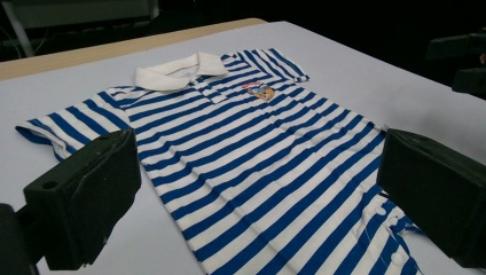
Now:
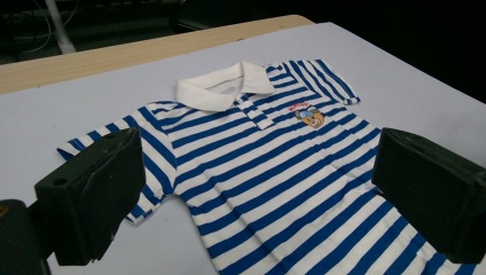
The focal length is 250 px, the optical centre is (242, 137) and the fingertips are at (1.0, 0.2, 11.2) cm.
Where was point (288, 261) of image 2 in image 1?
[236, 201]
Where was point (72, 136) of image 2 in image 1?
[32, 117]
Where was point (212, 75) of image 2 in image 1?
[170, 63]
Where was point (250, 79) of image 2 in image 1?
[205, 65]
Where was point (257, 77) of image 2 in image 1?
[212, 63]
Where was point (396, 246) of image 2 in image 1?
[337, 185]
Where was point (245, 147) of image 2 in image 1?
[200, 117]
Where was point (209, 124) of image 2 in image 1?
[165, 102]
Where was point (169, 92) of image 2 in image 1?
[128, 79]
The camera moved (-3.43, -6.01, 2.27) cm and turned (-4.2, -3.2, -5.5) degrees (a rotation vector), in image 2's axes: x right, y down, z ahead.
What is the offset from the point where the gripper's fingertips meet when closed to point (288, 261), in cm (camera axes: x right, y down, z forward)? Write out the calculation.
In image 1: (236, 201)
Lens distortion: small
Corrected for the turn = (236, 201) rotated by (4.2, 3.2, 5.5) degrees = (245, 182)
Shift in y = 182 - 261 = -79 px
Pixels from centre = 182 - 137 = 45 px
Depth = (focal length · move down - pixels from centre · move ahead) / shift = (250 · (-6.01) - 45 · 2.27) / (-79) = (-1502.5 - 102.15) / (-79) = -1604.65 / (-79) = 20.3 cm
Right of the camera = (x - centre x) · depth / focal length = (288 - 242) · 20.3 / 250 = 3.7 cm
Down from the camera = (y - centre y) · depth / focal length = (261 - 137) · 20.3 / 250 = 10.1 cm
Offset = (right, down, depth) - fingertips = (3.7, 10.1, 20.3) - (1.0, 0.2, 11.2) = (2.7, 9.9, 9.1) cm
Between the fingers? no
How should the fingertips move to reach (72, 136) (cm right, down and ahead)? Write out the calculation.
In image 1: (32, 117)
Lens distortion: small
Corrected for the turn = (32, 117) rotated by (4.2, 3.2, 5.5) degrees = (56, 81)
Shift in y = 81 - 136 = -55 px
Pixels from centre = 81 - 137 = -56 px
Depth = (focal length · move down - pixels from centre · move ahead) / shift = (250 · (-6.01) - (-56) · 2.27) / (-55) = (-1502.5 - (-127.12)) / (-55) = -1375.38 / (-55) = 25.0 cm
Right of the camera ≈ -17.2 cm
Down from the camera ≈ -0.1 cm
Offset = (right, down, depth) - fingertips = (-17.2, -0.1, 25.0) - (1.0, 0.2, 11.2) = (-18.2, -0.3, 13.8) cm
Between the fingers? no
